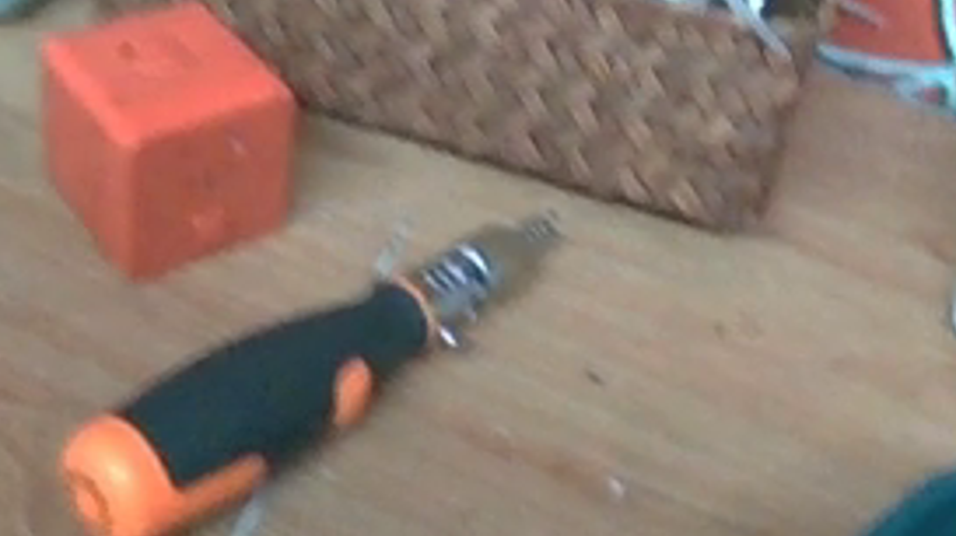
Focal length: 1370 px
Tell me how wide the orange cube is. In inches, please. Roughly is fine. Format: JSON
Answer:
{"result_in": 3}
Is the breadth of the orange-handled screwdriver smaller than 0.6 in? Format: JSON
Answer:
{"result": false}
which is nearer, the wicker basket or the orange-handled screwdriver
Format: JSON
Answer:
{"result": "orange-handled screwdriver"}
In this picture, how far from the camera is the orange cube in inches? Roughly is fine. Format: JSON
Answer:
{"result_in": 16}
